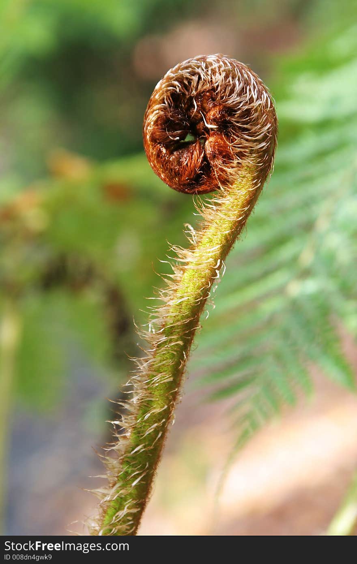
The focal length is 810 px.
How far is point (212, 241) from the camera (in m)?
0.21
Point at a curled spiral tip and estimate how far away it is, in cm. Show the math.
Position in the image: (209, 124)
Opposite edges: (162, 180), (254, 73)
Apparent span = √((254 - 162)² + (180 - 73)²) = 141 px
Real span ≈ 4.0 cm
Depth = focal length · real span / apparent span = 810 · 4.0 / 141 = 23.0 cm
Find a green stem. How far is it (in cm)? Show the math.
Position in the image: (170, 357)
Opposite edges: (108, 534), (243, 168)
Apparent span = √((243 - 108)² + (534 - 168)²) = 390 px
Real span ≈ 10.0 cm
Depth = focal length · real span / apparent span = 810 · 10.0 / 390 = 20.8 cm
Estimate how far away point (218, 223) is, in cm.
20.8
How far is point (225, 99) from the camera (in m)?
0.22
